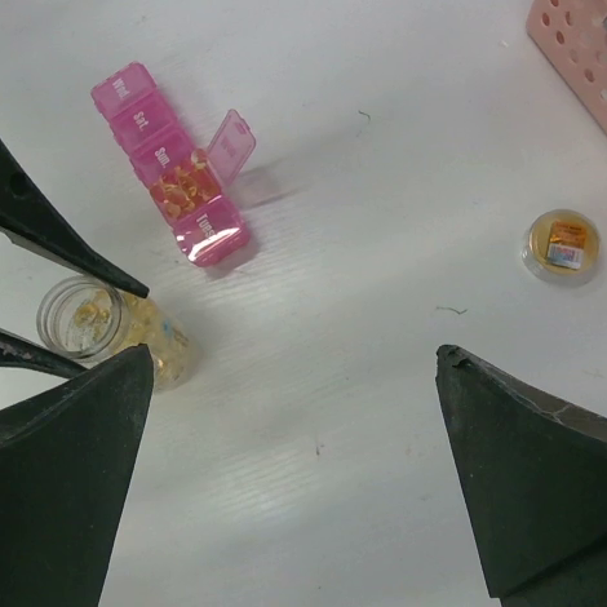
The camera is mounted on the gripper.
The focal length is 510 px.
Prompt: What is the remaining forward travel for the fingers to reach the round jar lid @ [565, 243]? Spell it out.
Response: twelve centimetres

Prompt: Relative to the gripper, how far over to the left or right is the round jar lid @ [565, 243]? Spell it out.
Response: fifteen centimetres to the right

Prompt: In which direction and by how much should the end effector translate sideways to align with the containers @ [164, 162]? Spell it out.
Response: eight centimetres to the left

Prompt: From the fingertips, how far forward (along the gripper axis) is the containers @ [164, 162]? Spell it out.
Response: eighteen centimetres

